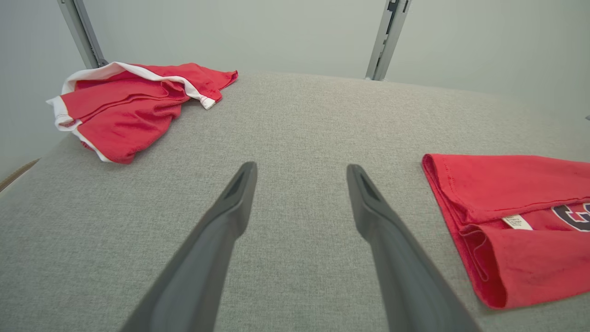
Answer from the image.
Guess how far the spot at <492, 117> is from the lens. 394 mm.
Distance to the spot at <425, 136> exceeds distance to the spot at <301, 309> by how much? 150 mm.
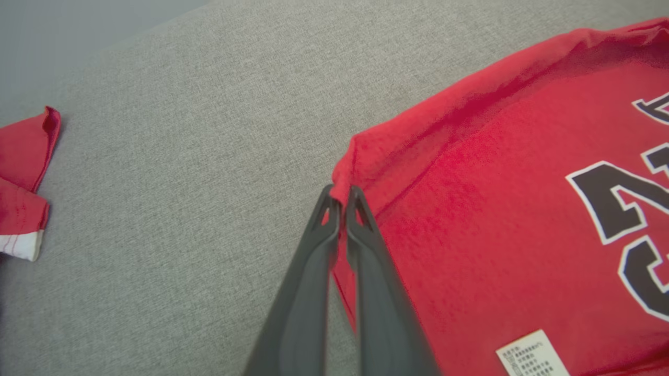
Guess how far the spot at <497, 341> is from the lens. 126 mm.
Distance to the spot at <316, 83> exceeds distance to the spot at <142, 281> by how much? 40 mm.
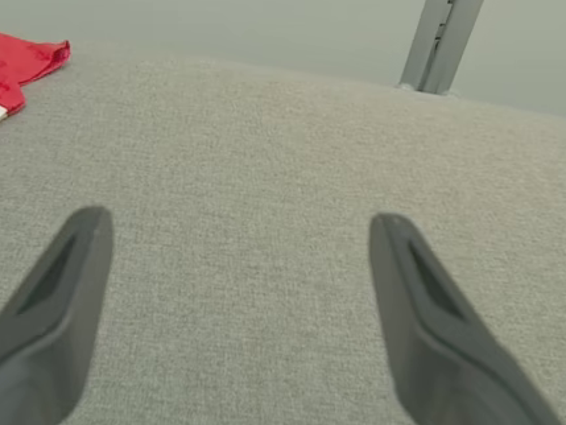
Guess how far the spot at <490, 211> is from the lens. 392 mm.
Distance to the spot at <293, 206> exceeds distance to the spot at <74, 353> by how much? 271 mm.
